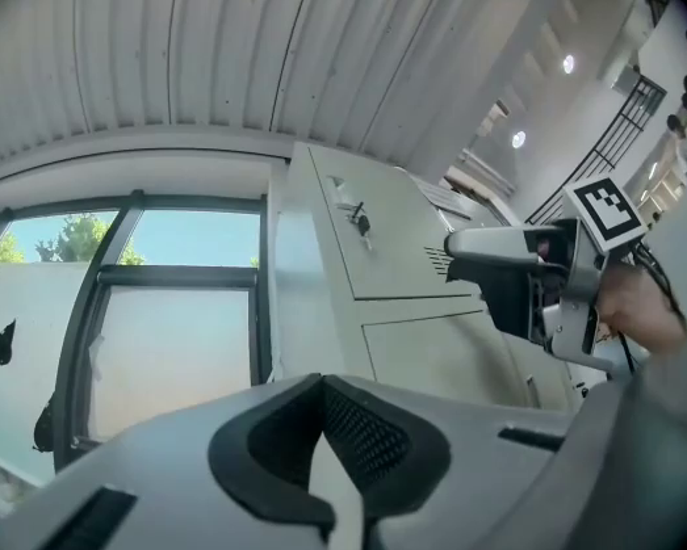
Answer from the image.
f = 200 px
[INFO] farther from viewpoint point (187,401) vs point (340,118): Point (340,118)
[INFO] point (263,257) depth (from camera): 39.5 inches
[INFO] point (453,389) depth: 8.1 inches
